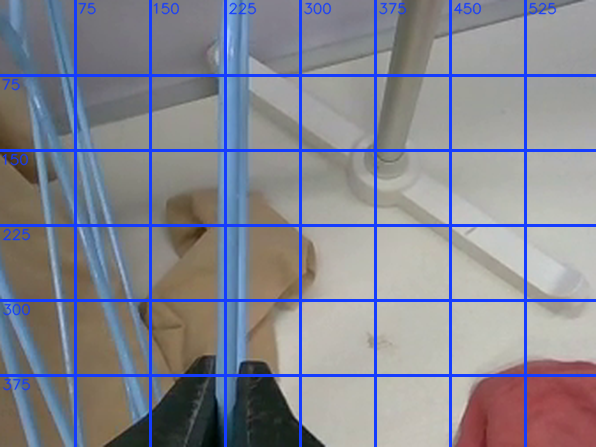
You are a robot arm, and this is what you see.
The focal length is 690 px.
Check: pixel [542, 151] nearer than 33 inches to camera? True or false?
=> True
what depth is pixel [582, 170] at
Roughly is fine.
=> Approx. 24 inches
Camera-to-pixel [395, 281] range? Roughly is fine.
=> Approx. 22 inches
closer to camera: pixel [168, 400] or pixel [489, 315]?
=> Pixel [168, 400]
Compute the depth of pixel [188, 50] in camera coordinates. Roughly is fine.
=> Approx. 25 inches
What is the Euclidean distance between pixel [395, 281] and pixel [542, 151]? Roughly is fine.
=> Approx. 7 inches
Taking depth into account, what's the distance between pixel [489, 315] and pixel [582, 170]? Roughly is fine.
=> Approx. 6 inches
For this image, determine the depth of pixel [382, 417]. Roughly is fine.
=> Approx. 20 inches
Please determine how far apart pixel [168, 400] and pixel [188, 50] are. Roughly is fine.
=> Approx. 22 inches
